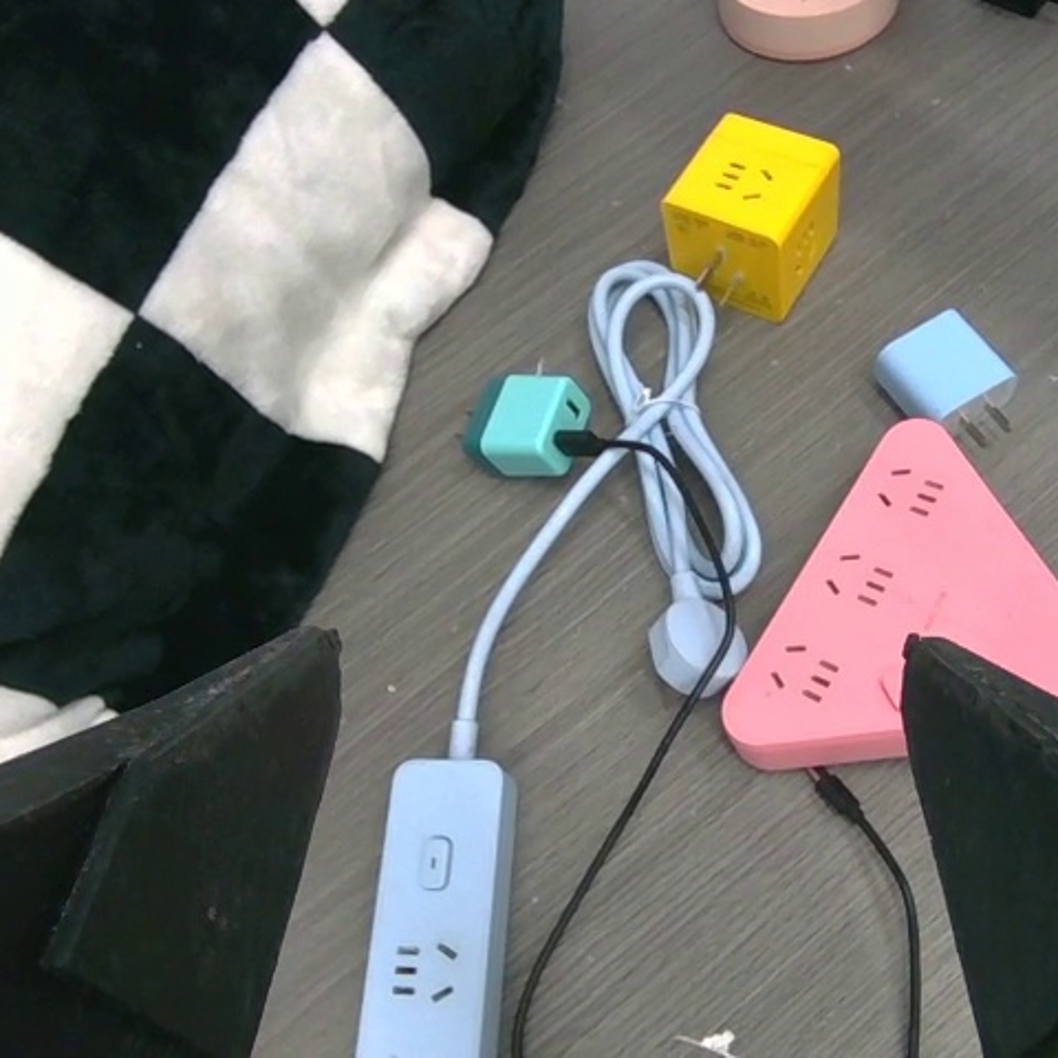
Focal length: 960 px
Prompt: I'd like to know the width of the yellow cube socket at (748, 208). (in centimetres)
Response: 7.5 centimetres wide.

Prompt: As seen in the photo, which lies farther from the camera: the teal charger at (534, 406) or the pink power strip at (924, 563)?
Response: It's the teal charger.

